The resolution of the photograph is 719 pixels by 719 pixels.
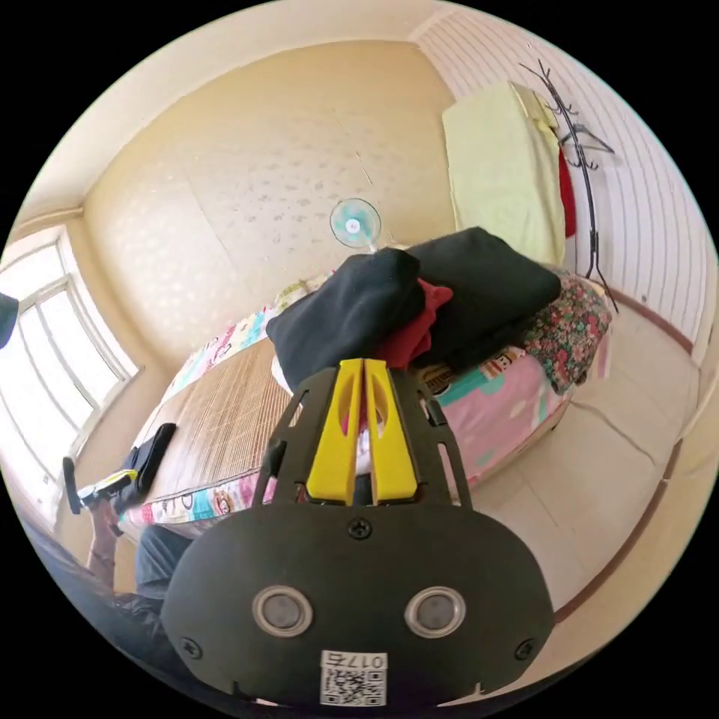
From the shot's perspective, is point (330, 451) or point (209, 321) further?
point (209, 321)

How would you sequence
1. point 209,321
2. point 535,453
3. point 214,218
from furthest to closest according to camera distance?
point 209,321 → point 214,218 → point 535,453

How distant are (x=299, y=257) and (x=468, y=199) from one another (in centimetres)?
181.5

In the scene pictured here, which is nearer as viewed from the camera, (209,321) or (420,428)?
(420,428)

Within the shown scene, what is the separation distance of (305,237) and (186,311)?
1.53 meters

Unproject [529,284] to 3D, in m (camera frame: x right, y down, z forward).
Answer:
(0.397, -0.190, 0.365)

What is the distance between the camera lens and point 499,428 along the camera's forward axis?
0.39m

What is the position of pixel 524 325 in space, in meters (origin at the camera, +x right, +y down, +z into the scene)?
(0.415, -0.104, 0.419)

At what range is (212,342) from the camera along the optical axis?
6.525 ft

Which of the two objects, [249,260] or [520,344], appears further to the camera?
[249,260]

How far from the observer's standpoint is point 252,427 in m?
0.64

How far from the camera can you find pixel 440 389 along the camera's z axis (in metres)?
0.43

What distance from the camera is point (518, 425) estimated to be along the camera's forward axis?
39.0 cm

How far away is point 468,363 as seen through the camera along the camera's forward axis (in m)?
0.42

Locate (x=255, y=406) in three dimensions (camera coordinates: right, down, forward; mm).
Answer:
(-388, 146, 728)

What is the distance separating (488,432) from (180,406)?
162.6 cm

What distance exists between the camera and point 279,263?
6.028 ft

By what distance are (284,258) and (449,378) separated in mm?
1988

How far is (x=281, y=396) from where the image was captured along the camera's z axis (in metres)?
0.71

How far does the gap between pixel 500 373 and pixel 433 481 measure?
45.0 cm

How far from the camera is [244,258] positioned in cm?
172.9

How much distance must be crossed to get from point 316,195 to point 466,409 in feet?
6.99

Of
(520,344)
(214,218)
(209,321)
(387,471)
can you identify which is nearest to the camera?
(387,471)
